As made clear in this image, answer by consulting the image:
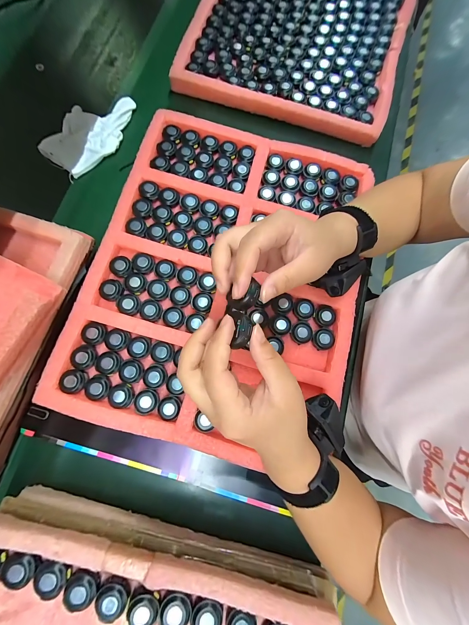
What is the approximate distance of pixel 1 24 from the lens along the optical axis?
1.489 ft

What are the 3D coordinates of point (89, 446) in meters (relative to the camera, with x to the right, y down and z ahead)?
(-0.188, 0.173, 0.298)

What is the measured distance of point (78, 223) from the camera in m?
0.356

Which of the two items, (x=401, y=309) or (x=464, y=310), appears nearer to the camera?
(x=464, y=310)

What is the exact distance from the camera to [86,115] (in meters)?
0.396

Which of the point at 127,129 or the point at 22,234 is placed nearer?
the point at 22,234

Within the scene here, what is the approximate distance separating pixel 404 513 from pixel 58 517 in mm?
387

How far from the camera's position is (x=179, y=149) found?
36.3 centimetres

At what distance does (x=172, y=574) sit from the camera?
22.0 centimetres

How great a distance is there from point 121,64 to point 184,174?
1.063 feet

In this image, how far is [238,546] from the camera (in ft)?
0.897

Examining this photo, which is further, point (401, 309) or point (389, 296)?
point (389, 296)

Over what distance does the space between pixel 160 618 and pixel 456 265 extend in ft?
1.441

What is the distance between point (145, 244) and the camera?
1.060ft

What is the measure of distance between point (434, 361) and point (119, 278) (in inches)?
14.80

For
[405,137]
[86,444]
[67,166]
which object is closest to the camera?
[86,444]

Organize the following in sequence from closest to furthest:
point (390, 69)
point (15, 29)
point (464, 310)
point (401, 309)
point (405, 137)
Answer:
point (464, 310)
point (401, 309)
point (390, 69)
point (15, 29)
point (405, 137)

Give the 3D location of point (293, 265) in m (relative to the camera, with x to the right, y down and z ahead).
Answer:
(0.048, -0.038, 0.188)

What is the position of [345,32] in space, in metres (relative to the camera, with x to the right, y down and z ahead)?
(0.214, -0.539, 0.442)

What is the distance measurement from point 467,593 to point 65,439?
15.98 inches

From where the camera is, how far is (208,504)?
32.0 cm

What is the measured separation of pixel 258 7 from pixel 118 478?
2.837 ft

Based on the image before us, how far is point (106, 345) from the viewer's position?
0.981 ft
